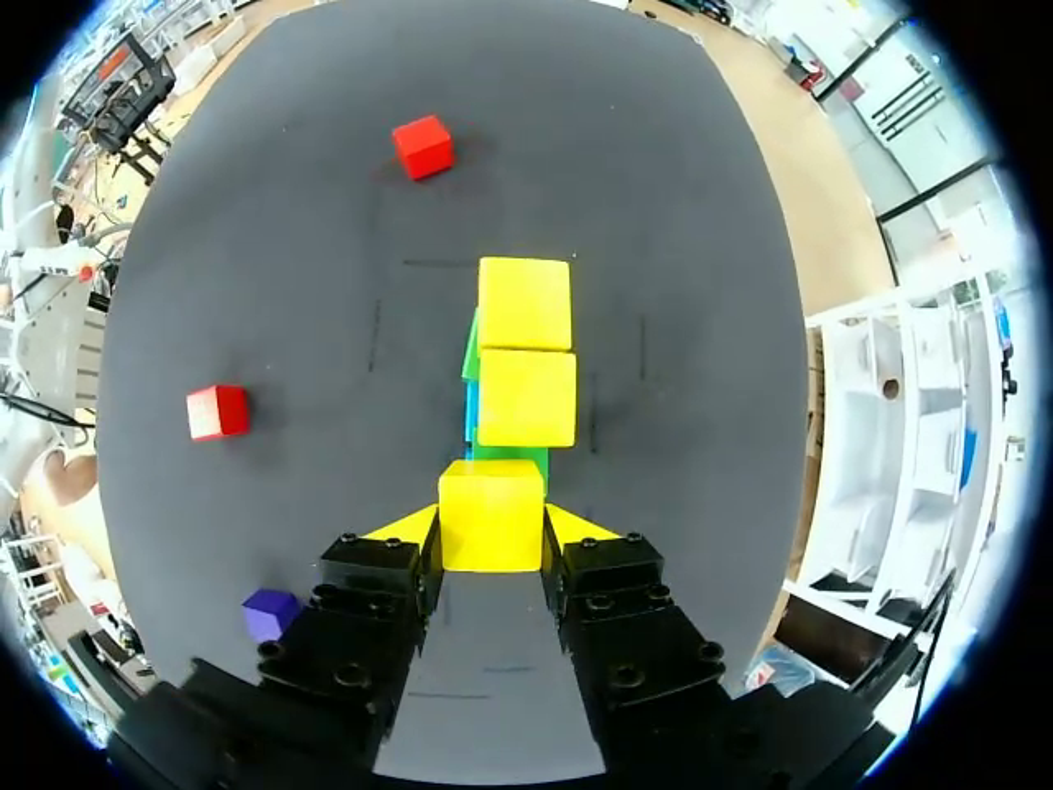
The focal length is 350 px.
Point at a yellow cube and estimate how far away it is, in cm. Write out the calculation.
Pixel: (524, 292)
Edges: (479, 303), (570, 303)
Span in pixels = 570 - 479 = 91 px
Real span ~ 3.0 cm
Depth = focal length * real span / span in pixels = 350 * 3.0 / 91 = 11.5 cm
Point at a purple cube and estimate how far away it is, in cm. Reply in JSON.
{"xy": [272, 609], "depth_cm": 14.8}
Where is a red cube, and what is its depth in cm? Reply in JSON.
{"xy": [422, 140], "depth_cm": 17.6}
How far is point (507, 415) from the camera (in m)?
0.107
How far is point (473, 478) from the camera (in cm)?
9.7
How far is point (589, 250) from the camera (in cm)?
20.8
